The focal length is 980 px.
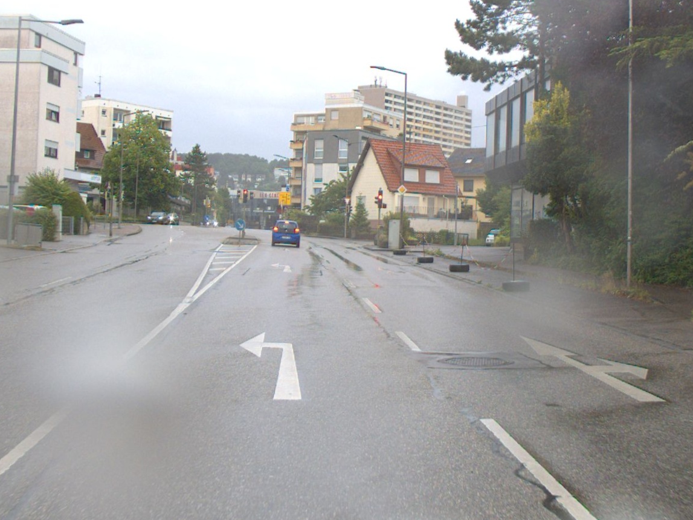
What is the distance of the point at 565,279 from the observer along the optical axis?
84.2ft

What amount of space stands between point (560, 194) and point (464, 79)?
19.7 ft

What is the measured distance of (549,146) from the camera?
99.0ft

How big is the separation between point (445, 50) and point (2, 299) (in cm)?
2407

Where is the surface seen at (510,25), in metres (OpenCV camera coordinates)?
(5.91, -8.05, 34.97)

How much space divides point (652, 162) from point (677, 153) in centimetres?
229

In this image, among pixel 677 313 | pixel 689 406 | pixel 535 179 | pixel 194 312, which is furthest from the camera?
pixel 535 179

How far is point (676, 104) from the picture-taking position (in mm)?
20793

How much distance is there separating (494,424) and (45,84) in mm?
73524

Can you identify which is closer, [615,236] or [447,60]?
[615,236]

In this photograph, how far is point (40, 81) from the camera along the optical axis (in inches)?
2927

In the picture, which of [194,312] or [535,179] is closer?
[194,312]

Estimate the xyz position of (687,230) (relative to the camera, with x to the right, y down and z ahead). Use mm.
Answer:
(7677, -634, 22007)

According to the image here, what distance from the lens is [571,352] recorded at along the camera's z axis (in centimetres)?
1132

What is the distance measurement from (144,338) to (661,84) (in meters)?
13.7

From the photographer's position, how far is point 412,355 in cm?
1104

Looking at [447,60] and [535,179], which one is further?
[447,60]

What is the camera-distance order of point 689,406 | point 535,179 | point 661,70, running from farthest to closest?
point 535,179 → point 661,70 → point 689,406

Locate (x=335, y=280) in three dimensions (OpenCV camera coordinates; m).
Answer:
(-0.28, 0.48, 24.42)

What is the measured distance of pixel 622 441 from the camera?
6979 millimetres

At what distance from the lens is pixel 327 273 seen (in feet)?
87.9

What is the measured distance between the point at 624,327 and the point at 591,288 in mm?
8201

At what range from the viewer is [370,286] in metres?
22.2
